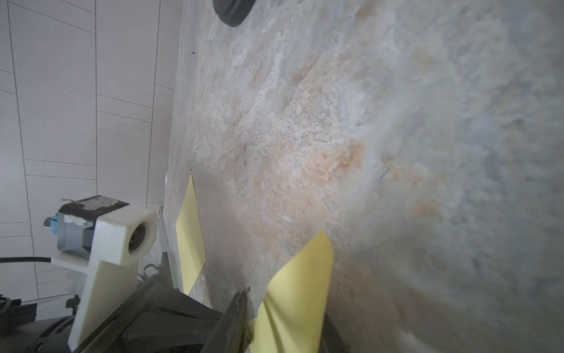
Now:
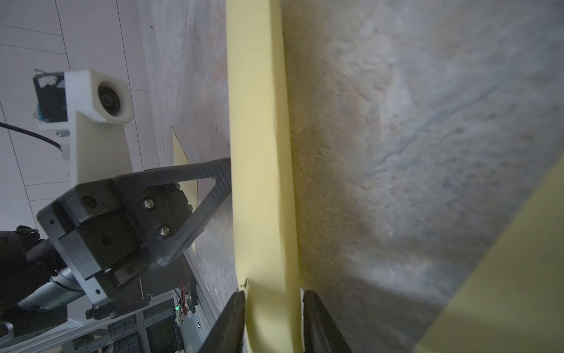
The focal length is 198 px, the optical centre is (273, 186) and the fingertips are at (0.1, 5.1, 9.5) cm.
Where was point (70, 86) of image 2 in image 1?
[100, 236]
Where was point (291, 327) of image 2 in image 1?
out of view
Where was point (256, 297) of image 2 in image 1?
out of view
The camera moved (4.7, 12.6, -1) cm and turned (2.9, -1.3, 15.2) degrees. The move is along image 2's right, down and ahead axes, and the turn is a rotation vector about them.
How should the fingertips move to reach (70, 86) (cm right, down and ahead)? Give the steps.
In image 1: (100, 236)
Lens distortion: small
With the camera's turn undone = (100, 236) rotated by (-2.9, 1.3, -15.2) degrees = (125, 289)
Disparity in y = 289 - 86 = 203 px
Pixels from centre = 289 - 186 = 103 px
Depth = (focal length * move down - pixels from centre * move ahead) / disparity = (198 * 12.6 - 103 * (-1)) / 203 = (2494.8 - (-103)) / 203 = 2597.8 / 203 = 12.8 cm
Right of the camera ≈ -13.1 cm
Down from the camera ≈ -6.1 cm
Offset = (right, down, depth) - fingertips = (-13.1, -6.1, 12.8) - (0.1, 5.1, 9.5) = (-13.2, -11.2, 3.3) cm
If I closed now, would that point be between the fingertips? no
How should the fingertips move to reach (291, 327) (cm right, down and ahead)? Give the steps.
In image 1: out of view, so can't triangulate
Depth by eye ≈ 7.6 cm
Right of the camera ≈ 0.7 cm
Down from the camera ≈ 5.0 cm
Offset = (right, down, depth) - fingertips = (0.7, 5.0, 7.6) - (0.1, 5.1, 9.5) = (0.6, -0.1, -1.9) cm
If I closed now, would that point be between the fingertips? yes
